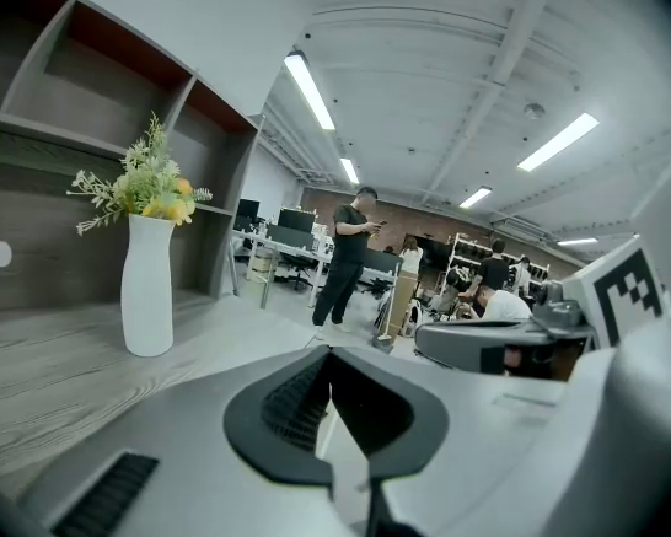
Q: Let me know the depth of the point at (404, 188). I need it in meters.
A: Looks like 4.484 m.
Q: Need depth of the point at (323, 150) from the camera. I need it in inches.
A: The point at (323, 150) sits about 143.2 in away.
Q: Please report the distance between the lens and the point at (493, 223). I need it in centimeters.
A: Depth: 421.8 cm.
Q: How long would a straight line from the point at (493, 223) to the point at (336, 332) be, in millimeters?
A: Estimated: 5203 mm.
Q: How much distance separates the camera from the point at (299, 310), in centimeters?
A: About 246.9 cm.
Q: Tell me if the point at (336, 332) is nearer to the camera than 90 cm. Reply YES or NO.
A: NO
